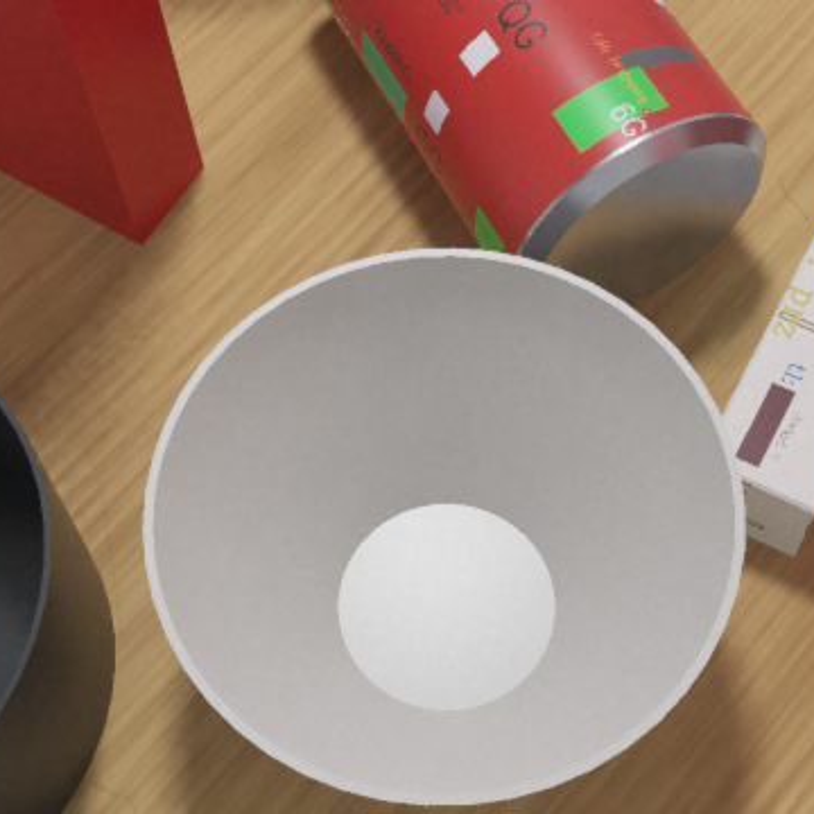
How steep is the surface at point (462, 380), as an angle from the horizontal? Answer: 61 degrees
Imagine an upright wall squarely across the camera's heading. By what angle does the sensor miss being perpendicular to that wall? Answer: 27 degrees
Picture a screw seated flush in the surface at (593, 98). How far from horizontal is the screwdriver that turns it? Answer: 79 degrees
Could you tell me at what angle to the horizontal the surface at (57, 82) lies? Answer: 90 degrees
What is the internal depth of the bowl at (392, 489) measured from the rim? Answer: 0.057m
